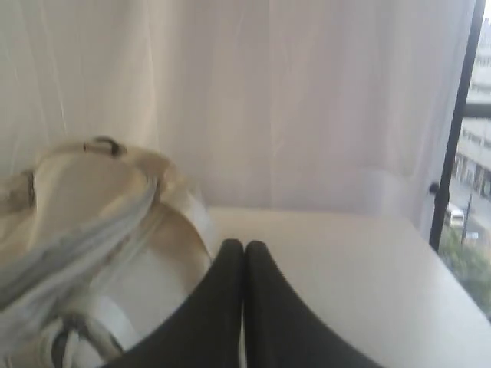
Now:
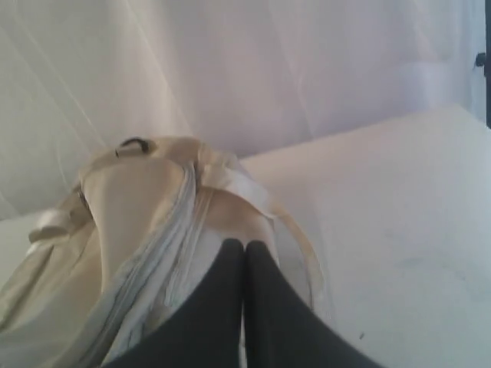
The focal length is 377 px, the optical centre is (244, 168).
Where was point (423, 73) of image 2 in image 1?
[384, 182]
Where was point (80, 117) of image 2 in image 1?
[57, 113]
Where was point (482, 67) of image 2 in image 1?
[434, 195]
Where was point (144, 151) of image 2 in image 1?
[113, 153]
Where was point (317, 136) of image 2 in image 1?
[276, 207]
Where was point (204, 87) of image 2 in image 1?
[188, 126]
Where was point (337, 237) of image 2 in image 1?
hidden
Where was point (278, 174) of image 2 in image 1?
[230, 226]
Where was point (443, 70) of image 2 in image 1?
[401, 185]
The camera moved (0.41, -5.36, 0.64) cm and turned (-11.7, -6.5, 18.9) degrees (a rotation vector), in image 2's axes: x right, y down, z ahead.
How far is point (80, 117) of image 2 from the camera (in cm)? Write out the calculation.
In image 1: (57, 113)
Lens distortion: small
Corrected for the turn = (57, 113) rotated by (11.7, 6.5, -18.9) degrees = (82, 94)
Parallax in y = 94 − 117 = -23 px
Pixels from centre = 94 − 168 = -74 px
Depth = (focal length × move down − pixels from centre × move ahead) / parallax = (377 × (-5.36) − (-74) × 0.64) / (-23) = (-2020.72 − (-47.36)) / (-23) = -1973.36 / (-23) = 85.8 cm
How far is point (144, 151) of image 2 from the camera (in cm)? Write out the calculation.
In image 1: (113, 153)
Lens distortion: small
Corrected for the turn = (113, 153) rotated by (11.7, 6.5, -18.9) degrees = (147, 114)
Parallax in y = 114 − 151 = -37 px
Pixels from centre = 114 − 168 = -54 px
Depth = (focal length × move down − pixels from centre × move ahead) / parallax = (377 × (-5.36) − (-54) × 0.64) / (-37) = (-2020.72 − (-34.56)) / (-37) = -1986.16 / (-37) = 53.7 cm
